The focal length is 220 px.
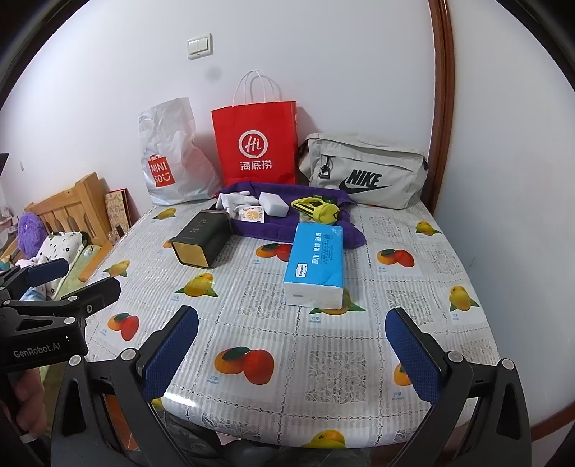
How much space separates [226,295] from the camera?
1.196 feet

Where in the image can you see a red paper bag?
(254, 143)

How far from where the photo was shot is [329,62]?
1.648 ft

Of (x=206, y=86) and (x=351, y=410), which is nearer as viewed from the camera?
(x=351, y=410)

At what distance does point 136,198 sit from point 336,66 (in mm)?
972

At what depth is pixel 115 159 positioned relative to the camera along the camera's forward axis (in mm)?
700

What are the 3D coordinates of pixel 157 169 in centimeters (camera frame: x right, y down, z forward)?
(-39.3, -22.0, 53.2)

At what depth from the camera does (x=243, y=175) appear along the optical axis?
64.1cm

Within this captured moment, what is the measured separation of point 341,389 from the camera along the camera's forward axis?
0.757ft

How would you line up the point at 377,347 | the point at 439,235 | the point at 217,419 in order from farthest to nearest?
1. the point at 439,235
2. the point at 377,347
3. the point at 217,419

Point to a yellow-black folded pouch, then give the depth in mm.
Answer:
[318, 210], 437 mm

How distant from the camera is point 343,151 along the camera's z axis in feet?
1.784

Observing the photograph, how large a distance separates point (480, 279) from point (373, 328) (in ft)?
1.447

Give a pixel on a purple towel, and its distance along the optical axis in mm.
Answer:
(258,230), 475 mm

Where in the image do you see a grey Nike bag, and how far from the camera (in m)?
[363, 172], 0.546 m

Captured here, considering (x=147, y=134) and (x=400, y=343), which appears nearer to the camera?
(x=400, y=343)

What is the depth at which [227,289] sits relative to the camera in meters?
0.376

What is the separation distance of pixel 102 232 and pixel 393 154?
1.259m

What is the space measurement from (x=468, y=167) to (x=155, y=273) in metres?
0.882

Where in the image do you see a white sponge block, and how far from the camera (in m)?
(274, 204), 0.516 m

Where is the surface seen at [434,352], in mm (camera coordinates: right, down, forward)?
(56, 43, 66)

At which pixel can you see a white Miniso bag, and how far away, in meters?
(169, 155), 0.509 meters

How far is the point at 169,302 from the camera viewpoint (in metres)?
0.346
